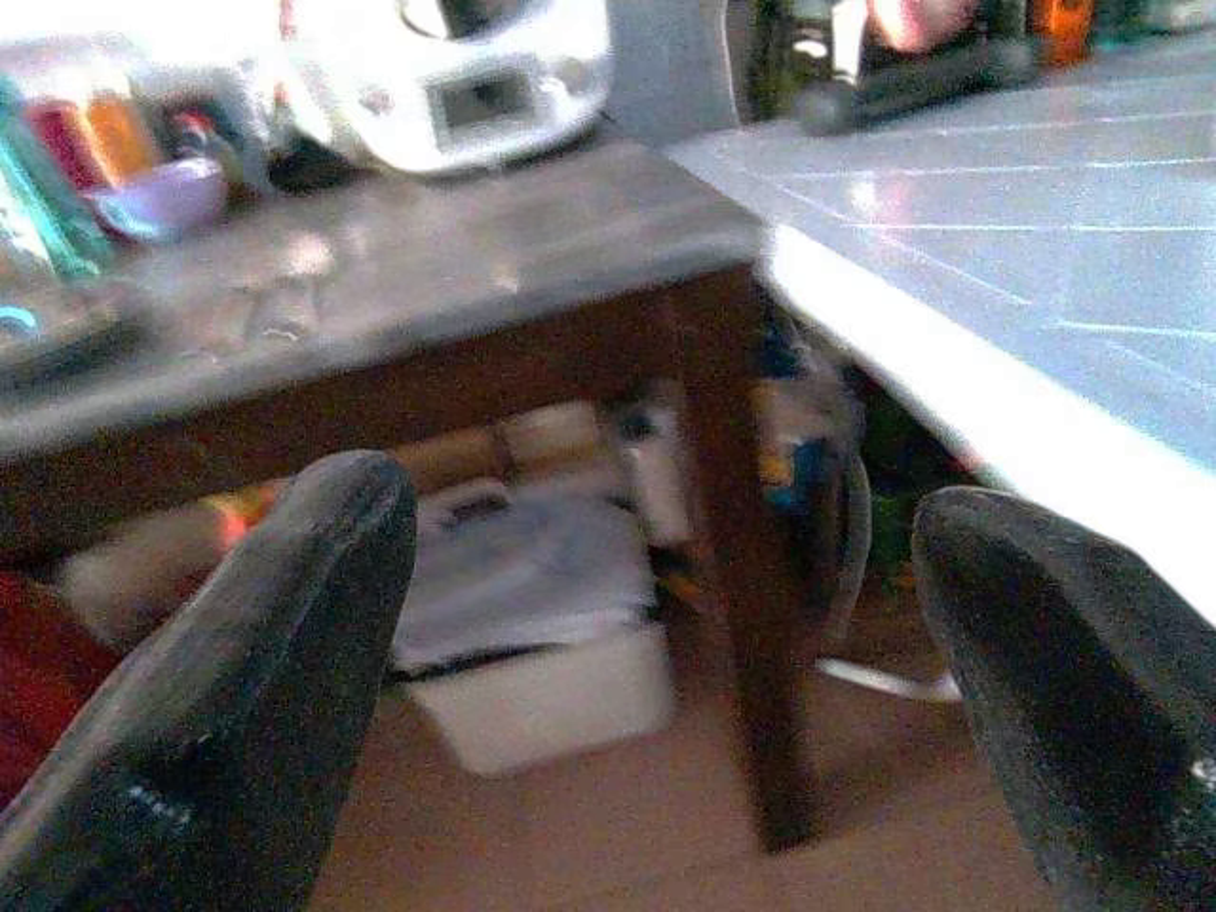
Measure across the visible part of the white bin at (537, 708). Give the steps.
Physical span ≈ 31.3 cm
Endpoints: (439, 733), (672, 675)
Apparent span = √((672 − 439)² + (733 − 675)²) = 240 px
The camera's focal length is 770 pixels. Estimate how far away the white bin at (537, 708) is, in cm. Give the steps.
Distance from the camera = focal length × physical span ÷ apparent span = 770 × 31.3 ÷ 240 = 100.4 cm
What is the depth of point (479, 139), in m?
0.785
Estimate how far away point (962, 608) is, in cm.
9.1
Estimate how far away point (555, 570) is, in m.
0.961
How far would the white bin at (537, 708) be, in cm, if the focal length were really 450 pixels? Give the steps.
Distance from the camera = focal length × physical span ÷ apparent span = 450 × 31.3 ÷ 240 = 58.7 cm
